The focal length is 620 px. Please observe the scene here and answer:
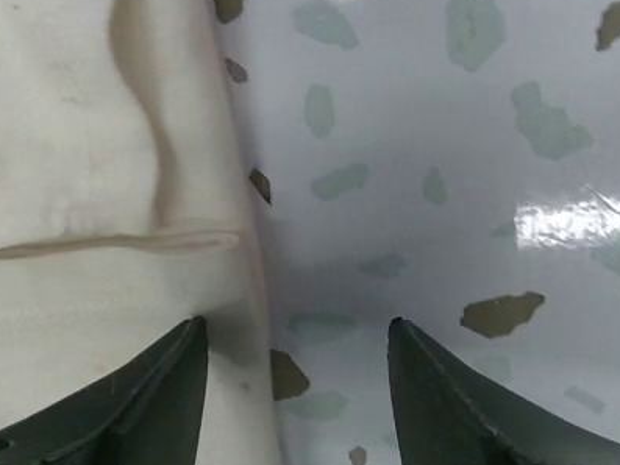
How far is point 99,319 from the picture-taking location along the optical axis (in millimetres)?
153

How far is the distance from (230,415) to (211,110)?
0.253 feet

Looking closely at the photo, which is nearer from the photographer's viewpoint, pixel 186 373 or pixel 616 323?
pixel 186 373

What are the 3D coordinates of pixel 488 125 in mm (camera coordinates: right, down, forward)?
(38, -23, 133)

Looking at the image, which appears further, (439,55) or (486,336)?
(486,336)

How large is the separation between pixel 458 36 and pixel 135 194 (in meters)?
0.078

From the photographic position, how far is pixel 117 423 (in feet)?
0.271

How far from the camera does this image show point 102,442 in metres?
0.075

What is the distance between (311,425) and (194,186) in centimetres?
7.5

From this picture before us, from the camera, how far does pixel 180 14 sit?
0.436 feet

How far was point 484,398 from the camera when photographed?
0.307 feet

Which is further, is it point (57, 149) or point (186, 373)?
point (57, 149)

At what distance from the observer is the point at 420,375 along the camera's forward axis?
0.368 feet

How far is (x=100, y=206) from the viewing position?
14.4 cm

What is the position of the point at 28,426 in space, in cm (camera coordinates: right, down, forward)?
(-3.8, 2.6, 8.1)

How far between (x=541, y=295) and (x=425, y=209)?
3.4 centimetres

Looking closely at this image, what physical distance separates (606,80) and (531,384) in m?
0.075

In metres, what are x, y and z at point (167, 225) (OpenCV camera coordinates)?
(-0.034, -0.002, 0.145)

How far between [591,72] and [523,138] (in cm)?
1.8

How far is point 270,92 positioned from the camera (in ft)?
0.452

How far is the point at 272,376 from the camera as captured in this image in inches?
6.54
